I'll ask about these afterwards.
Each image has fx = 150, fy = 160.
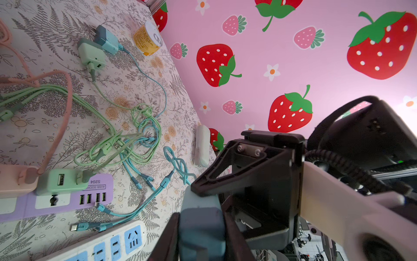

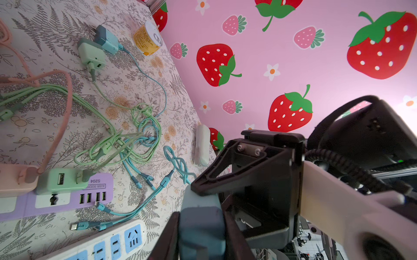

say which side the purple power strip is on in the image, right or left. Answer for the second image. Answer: left
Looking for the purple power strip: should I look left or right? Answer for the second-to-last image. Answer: left
